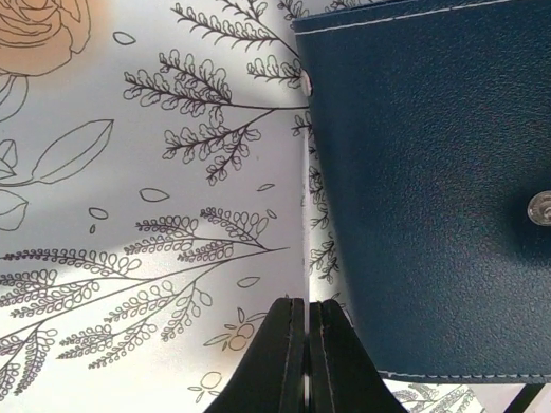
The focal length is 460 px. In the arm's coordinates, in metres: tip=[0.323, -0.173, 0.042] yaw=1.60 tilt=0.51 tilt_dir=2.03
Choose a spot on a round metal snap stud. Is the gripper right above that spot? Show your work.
Round metal snap stud: at (548, 206)
Spot straight below the gripper: (248, 258)
Error right in the picture ≈ 0.061 m
Error up in the picture ≈ 0.018 m
Picture right, in the arm's axes = (cos(yaw), sin(yaw)) = (cos(1.60), sin(1.60)) = (-0.029, 1.000)
Picture up, in the arm's axes = (-sin(yaw), cos(yaw)) = (-1.000, -0.029)
Move = error right * picture right + error up * picture up = 0.061 * (-0.029, 1.000) + 0.018 * (-1.000, -0.029) = (-0.020, 0.060) m
New position = tip + move = (0.323, -0.173) + (-0.020, 0.060) = (0.303, -0.113) m
Length of the move = sqrt((-0.020)^2 + 0.060^2) = 0.063 m
Lined up (within 0.02 m)? 0.063 >= 0.02, so no
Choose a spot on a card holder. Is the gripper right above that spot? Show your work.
Card holder: at (492, 96)
Spot straight below the gripper: (248, 258)
Error right in the picture ≈ 0.046 m
Error up in the picture ≈ 0.045 m
Picture right, in the arm's axes = (cos(yaw), sin(yaw)) = (cos(1.60), sin(1.60)) = (-0.029, 1.000)
Picture up, in the arm's axes = (-sin(yaw), cos(yaw)) = (-1.000, -0.029)
Move = error right * picture right + error up * picture up = 0.046 * (-0.029, 1.000) + 0.045 * (-1.000, -0.029) = (-0.046, 0.045) m
New position = tip + move = (0.323, -0.173) + (-0.046, 0.045) = (0.277, -0.128) m
Length of the move = sqrt((-0.046)^2 + 0.045^2) = 0.064 m
Lined up (within 0.02 m)? 0.064 >= 0.02, so no
